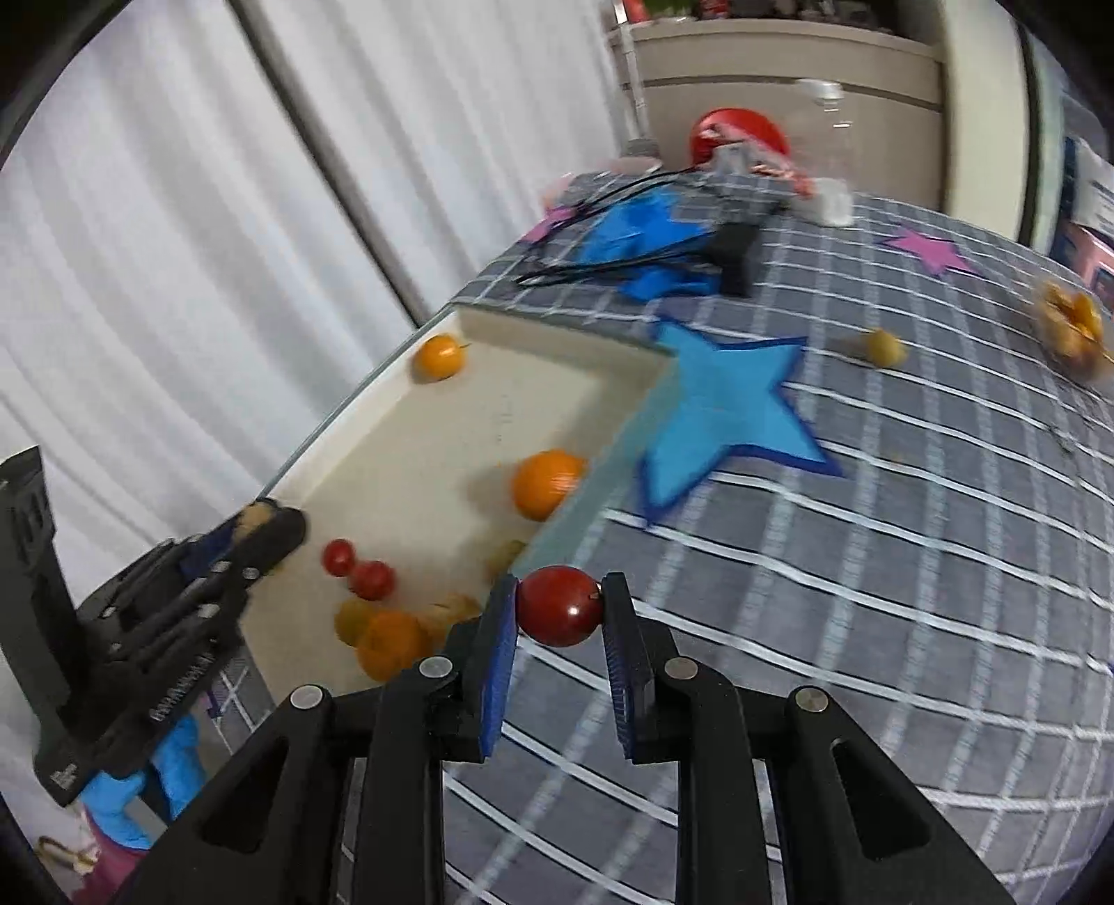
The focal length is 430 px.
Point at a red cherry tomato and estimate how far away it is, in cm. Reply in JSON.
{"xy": [558, 608], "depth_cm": 10.6}
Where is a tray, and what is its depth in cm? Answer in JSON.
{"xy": [408, 473], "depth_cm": 27.2}
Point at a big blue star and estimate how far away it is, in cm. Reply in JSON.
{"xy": [732, 410], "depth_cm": 22.9}
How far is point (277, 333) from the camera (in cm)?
51.6
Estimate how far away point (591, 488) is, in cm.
19.6
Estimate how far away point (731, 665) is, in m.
0.15
